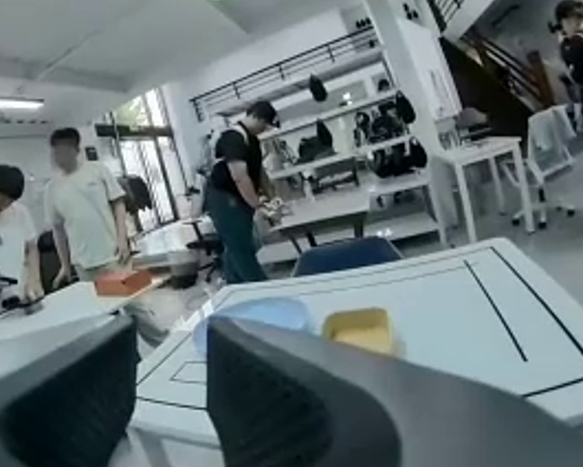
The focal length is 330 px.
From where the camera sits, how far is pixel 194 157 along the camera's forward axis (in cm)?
507.9

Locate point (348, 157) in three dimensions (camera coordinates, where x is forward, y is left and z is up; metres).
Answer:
(3.160, -0.550, 0.689)

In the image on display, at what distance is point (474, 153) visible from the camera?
2.60m

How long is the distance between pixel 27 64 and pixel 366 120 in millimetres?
3640

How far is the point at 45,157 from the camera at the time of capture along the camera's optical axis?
3927mm

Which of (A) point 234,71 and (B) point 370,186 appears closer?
(B) point 370,186

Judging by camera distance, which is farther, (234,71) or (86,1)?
(234,71)

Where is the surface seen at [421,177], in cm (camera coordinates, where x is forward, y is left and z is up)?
(315.3, -121.3, 47.9)

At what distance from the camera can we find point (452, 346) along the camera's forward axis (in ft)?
1.74

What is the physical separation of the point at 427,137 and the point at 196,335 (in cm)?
309.9

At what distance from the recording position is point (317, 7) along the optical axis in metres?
3.19

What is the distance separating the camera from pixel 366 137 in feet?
10.93

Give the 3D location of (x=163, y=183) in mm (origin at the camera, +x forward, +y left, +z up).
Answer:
(4929, 1978, 745)

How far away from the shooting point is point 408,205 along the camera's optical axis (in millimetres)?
3854

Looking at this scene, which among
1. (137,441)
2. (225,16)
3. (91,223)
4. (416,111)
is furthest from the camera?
(416,111)

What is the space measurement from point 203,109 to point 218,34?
175.6 centimetres

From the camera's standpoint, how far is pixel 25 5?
5.091 feet

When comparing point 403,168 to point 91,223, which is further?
point 403,168

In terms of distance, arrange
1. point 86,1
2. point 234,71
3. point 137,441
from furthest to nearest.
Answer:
point 234,71
point 86,1
point 137,441

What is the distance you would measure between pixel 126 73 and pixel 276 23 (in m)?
2.06

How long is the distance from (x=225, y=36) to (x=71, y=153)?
2.74 m

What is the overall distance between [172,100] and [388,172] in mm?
3471

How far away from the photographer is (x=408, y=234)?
10.428ft
